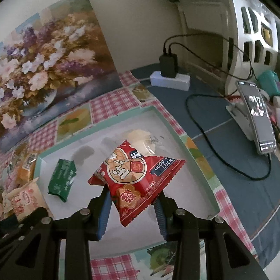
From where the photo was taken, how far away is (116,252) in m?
0.136

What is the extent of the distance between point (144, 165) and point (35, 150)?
361 millimetres

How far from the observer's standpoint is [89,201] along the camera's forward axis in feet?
0.628

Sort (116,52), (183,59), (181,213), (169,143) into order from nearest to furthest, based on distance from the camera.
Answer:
1. (181,213)
2. (169,143)
3. (116,52)
4. (183,59)

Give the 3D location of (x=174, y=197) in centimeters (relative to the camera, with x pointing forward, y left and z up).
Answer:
(17.7, -5.2, -8.2)

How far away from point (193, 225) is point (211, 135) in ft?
0.703

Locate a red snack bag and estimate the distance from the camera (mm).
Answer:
[135, 174], 105 mm

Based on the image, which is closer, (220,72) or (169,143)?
(169,143)

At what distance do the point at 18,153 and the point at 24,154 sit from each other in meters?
0.054

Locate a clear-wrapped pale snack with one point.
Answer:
(141,140)

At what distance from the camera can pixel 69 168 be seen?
0.688ft

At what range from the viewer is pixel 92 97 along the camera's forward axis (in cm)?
38.9

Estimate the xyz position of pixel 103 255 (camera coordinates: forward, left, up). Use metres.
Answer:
(0.133, 0.051, -0.169)

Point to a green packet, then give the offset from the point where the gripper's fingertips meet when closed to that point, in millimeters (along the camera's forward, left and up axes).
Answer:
(62, 179), offset (70, 128, -18)

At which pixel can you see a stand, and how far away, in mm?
(242,120), 237 mm

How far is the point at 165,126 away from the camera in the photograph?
0.244 m

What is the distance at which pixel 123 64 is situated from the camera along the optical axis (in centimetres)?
45.8

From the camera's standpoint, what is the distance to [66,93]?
354 millimetres

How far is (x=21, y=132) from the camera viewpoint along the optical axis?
0.349 metres

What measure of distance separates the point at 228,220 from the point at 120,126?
0.269m

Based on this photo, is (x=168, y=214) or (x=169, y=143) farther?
(x=169, y=143)
